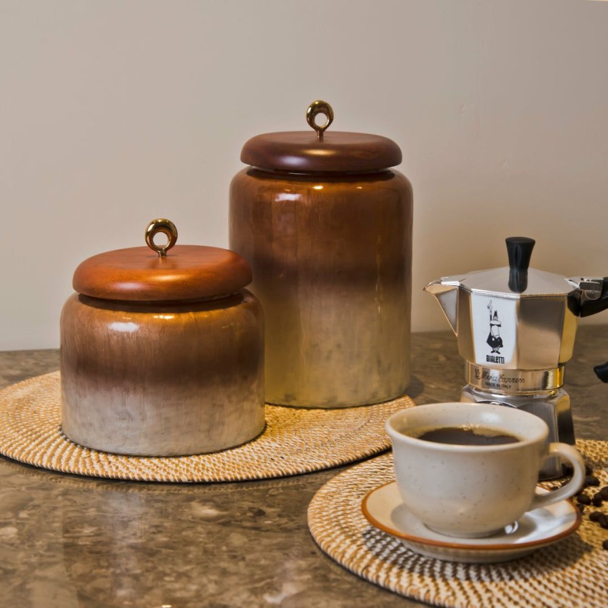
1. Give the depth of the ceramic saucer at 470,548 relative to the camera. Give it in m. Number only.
0.850
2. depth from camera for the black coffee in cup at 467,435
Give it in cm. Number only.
90.4
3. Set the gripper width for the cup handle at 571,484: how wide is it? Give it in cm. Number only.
2.8
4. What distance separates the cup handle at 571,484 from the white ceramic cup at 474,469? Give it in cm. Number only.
7.0
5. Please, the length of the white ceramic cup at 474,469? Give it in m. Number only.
0.112
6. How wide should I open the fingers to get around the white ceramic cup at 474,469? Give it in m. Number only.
0.078
